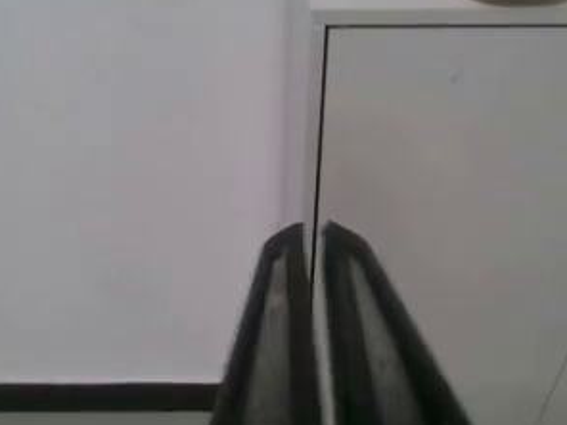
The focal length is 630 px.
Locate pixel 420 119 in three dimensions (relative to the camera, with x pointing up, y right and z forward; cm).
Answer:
(5.7, 8.4, 39.5)

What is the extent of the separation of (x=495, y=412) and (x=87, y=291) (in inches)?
20.42

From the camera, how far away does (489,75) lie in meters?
0.383

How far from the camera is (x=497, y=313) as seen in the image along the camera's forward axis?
1.647ft

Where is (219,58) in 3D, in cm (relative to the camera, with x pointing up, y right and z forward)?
(15.4, -6.6, 64.0)

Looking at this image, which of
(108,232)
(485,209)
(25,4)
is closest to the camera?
(485,209)

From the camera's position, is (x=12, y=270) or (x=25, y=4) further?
(x=12, y=270)

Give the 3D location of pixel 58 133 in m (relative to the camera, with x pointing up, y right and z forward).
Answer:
(0.086, -0.245, 0.676)

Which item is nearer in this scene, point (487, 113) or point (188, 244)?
point (487, 113)

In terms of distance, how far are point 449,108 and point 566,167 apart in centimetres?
9.9

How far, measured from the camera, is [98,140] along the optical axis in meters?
0.685

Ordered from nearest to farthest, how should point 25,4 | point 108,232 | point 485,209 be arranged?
point 485,209 → point 25,4 → point 108,232

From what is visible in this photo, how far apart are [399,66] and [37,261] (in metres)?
0.569

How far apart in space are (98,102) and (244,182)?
181 millimetres

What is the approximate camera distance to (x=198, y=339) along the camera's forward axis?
2.846 feet

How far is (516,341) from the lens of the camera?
524 millimetres

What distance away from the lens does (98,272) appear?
788 mm

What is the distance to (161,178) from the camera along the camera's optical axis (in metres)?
0.714

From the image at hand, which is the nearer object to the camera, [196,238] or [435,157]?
[435,157]

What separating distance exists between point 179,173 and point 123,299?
213 mm

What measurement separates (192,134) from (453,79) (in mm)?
363

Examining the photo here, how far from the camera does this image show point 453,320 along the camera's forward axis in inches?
19.88

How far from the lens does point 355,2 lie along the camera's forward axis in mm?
358
